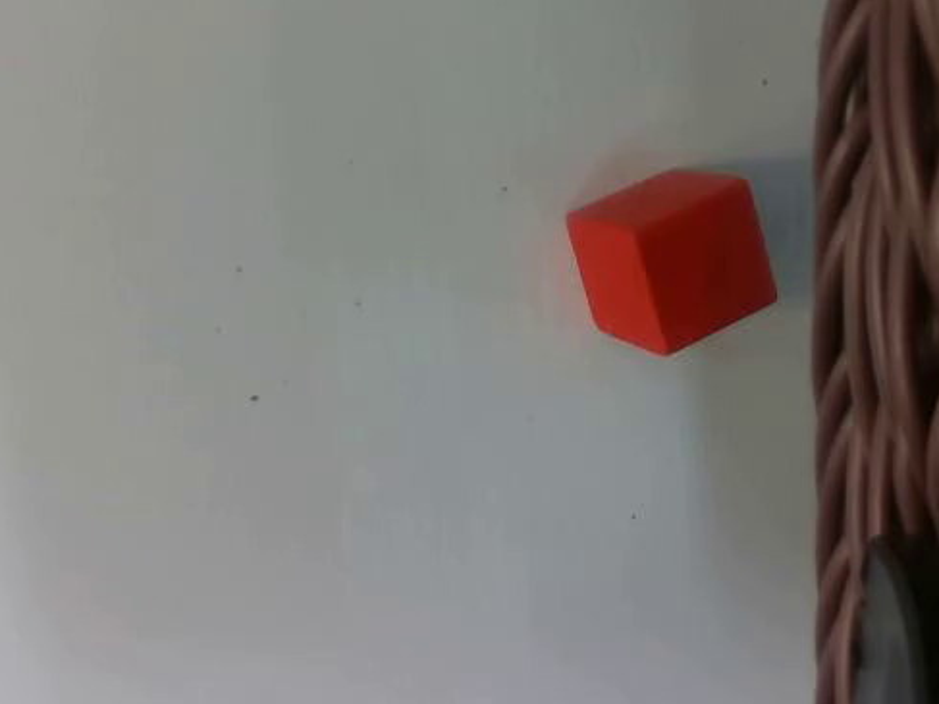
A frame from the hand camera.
Grasp planning: width of the small red cube?
0.039 meters.
For this image, determine the depth of the small red cube.
0.236 meters.
